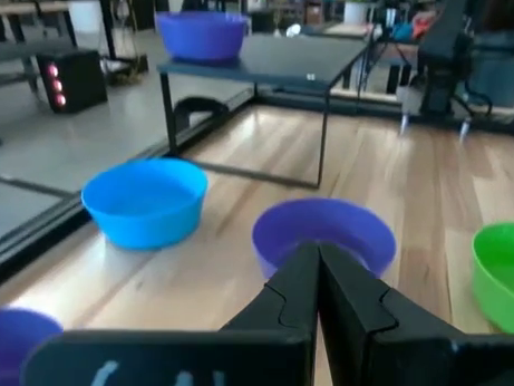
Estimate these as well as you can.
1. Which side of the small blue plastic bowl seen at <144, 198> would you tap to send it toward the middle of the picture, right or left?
left
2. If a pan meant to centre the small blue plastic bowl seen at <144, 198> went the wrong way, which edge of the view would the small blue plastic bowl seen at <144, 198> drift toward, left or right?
left
